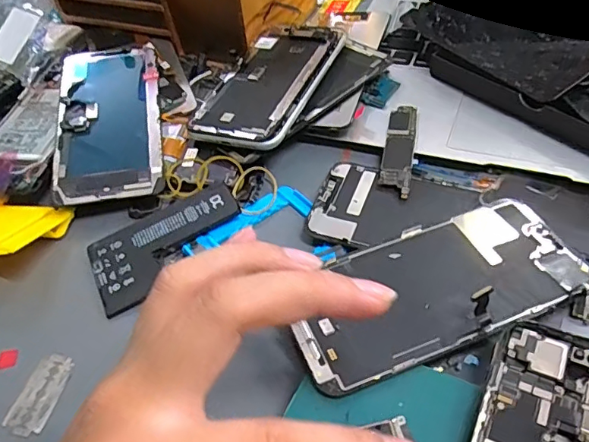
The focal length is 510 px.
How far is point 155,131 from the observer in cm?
37.2

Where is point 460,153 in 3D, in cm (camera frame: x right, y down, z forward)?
(11.1, -4.5, 34.3)

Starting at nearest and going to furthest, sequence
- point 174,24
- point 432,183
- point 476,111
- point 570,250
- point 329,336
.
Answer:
point 329,336 < point 570,250 < point 432,183 < point 476,111 < point 174,24

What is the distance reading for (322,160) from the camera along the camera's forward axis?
0.37 meters

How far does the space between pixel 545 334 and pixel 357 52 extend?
0.874ft

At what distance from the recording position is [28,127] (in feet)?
1.26

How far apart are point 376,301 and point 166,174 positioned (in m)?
0.21

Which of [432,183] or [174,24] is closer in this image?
[432,183]

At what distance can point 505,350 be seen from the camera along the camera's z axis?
0.743 feet

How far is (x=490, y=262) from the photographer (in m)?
0.27

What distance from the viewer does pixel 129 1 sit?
51.1cm

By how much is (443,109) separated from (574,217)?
0.398ft

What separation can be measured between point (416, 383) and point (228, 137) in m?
0.20

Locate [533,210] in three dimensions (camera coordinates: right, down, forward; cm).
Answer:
(14.0, -0.6, 29.9)

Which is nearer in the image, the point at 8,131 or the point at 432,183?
the point at 432,183

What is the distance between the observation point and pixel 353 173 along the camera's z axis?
34.0 centimetres

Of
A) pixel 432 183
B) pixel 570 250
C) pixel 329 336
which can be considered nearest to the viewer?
pixel 329 336

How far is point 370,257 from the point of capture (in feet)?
0.92

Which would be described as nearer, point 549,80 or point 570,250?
point 570,250

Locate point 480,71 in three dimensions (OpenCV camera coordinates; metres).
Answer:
(0.133, -0.107, 0.367)

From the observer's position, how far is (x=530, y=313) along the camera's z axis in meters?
0.25

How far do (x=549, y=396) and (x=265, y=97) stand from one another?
0.845 feet

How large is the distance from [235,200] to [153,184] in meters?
0.06
